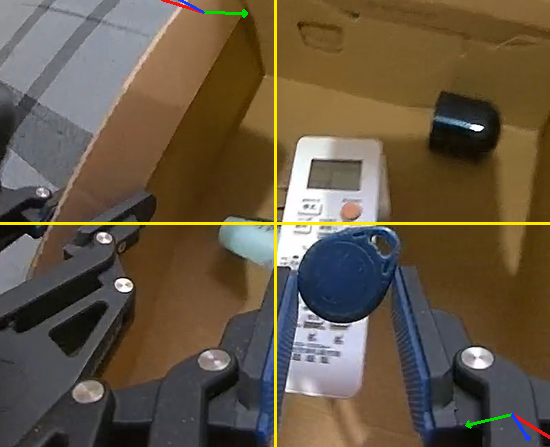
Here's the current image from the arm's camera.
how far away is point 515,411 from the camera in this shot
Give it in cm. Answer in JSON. {"answer_cm": 6.1}
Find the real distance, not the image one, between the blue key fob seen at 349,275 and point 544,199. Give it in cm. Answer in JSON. {"answer_cm": 15.4}
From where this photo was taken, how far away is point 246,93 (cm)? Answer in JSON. {"answer_cm": 28.8}
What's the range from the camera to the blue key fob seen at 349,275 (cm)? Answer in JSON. {"answer_cm": 13.0}
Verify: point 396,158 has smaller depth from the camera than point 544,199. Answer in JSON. {"answer": false}
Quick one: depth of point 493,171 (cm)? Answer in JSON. {"answer_cm": 23.8}
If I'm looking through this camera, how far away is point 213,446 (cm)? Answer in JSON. {"answer_cm": 6.9}
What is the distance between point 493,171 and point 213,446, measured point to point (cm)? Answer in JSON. {"answer_cm": 23.6}
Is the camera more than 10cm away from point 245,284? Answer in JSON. {"answer": true}
